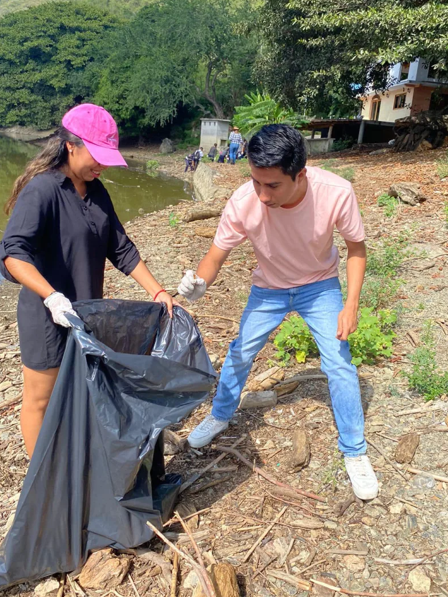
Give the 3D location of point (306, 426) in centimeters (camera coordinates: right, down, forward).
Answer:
(55, 85, 339)

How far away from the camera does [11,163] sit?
27.2 metres

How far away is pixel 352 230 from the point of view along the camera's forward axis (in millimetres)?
2598

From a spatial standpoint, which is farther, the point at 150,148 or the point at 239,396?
the point at 150,148

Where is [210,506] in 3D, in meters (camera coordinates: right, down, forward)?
(-0.07, 1.13, 2.79)

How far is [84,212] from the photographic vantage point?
2.44 m

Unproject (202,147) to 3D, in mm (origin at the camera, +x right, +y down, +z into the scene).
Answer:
(-1368, -9576, 31951)

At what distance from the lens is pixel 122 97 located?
3989 cm

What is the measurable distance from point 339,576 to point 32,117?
58.0m

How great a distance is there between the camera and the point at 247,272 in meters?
6.79

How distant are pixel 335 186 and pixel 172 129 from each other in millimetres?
40457

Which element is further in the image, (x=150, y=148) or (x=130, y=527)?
(x=150, y=148)

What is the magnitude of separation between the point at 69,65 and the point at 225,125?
92.2 feet

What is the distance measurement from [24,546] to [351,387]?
170 cm

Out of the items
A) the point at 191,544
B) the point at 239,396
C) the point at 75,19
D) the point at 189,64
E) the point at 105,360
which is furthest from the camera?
the point at 75,19

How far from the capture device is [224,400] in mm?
3172

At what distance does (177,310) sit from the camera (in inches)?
104

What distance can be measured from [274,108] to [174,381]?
82.3ft

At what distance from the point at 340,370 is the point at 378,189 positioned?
29.4 feet

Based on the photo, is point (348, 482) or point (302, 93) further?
point (302, 93)

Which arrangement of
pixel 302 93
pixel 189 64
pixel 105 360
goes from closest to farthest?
pixel 105 360
pixel 302 93
pixel 189 64

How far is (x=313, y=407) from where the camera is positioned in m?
3.57

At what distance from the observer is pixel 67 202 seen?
2374 millimetres
